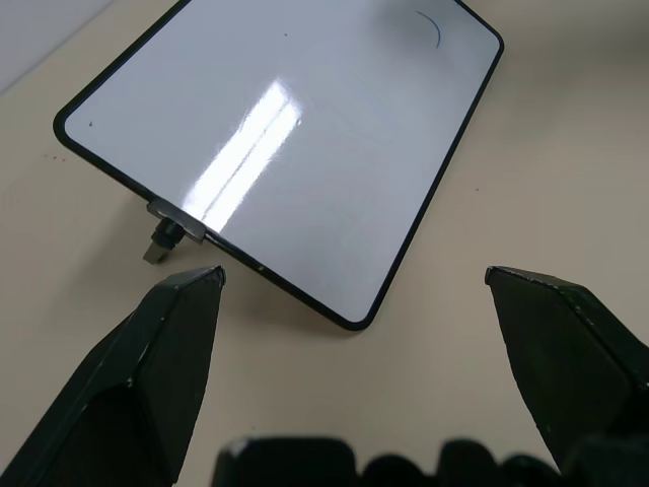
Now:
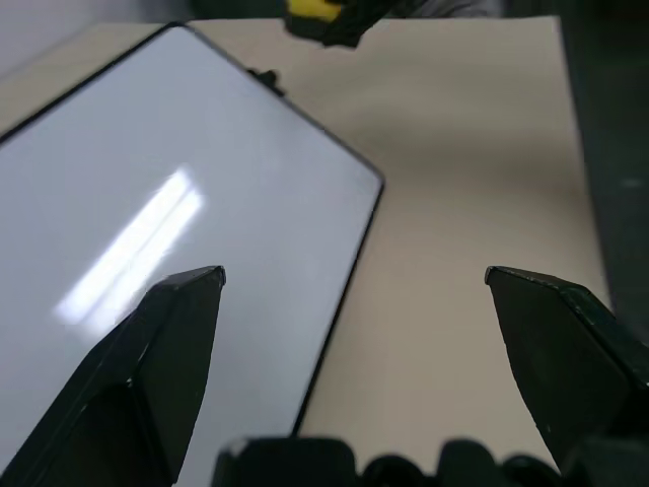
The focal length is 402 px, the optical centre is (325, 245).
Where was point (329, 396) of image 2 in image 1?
[451, 210]
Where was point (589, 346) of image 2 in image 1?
on the gripper
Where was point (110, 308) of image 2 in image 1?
[286, 117]
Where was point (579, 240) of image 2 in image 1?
out of view
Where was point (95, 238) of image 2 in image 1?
[273, 64]
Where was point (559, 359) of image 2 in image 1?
on the gripper
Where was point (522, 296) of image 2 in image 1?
on the gripper
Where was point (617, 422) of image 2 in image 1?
on the gripper
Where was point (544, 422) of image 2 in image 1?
on the gripper
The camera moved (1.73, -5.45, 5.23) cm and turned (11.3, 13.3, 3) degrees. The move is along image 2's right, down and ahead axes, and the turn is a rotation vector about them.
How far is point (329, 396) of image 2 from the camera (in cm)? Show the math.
In image 1: (451, 210)
Lens distortion: small
With the camera's turn undone = (451, 210) rotated by (-11.3, -13.3, -3) degrees = (354, 286)
Disparity in y = 286 - 396 = -110 px
Pixels from centre = 286 - 245 = 41 px
Depth = (focal length × move down - pixels from centre × move ahead) / disparity = (402 × (-5.45) - 41 × 5.23) / (-110) = (-2190.9 - 214.43) / (-110) = -2405.33 / (-110) = 21.9 cm
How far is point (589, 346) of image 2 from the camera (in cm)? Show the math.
In image 1: it moves with the camera, so can't triangulate
Depth ≈ 6.6 cm
